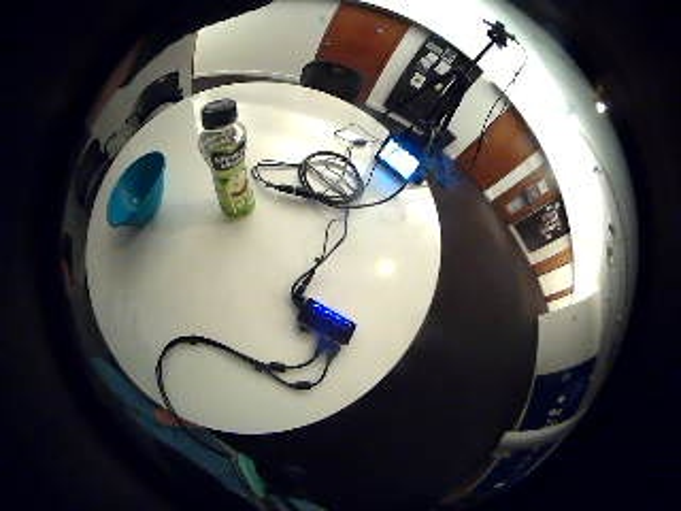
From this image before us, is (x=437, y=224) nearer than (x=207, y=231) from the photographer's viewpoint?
No

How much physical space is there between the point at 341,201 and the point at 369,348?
0.286 m

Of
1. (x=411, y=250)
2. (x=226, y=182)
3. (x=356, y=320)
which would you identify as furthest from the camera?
(x=411, y=250)

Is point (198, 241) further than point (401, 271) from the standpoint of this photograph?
No

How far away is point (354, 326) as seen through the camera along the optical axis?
9.12 inches

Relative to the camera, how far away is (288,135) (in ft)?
1.286

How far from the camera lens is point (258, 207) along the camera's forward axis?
27.5cm

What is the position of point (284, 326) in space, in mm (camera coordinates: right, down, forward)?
(-91, 120, 213)

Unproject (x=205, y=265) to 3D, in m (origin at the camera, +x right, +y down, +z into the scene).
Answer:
(-0.227, 0.031, 0.205)

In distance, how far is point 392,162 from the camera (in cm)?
45.2

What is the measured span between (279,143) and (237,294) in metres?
0.383

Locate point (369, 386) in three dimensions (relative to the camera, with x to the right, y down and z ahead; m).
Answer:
(0.039, 0.235, 0.211)

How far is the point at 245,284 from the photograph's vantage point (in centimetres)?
21.9

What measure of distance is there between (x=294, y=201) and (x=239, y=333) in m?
0.254

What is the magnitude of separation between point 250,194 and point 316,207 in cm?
12.8

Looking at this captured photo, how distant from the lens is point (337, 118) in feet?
1.744

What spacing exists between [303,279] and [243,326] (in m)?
0.119

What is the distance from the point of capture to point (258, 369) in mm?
172

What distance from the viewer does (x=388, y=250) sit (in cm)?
33.6

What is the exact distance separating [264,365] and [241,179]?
26.2 cm

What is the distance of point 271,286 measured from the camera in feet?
0.753

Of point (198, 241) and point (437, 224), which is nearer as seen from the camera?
point (198, 241)

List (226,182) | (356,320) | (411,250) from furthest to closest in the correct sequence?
(411,250) > (356,320) > (226,182)
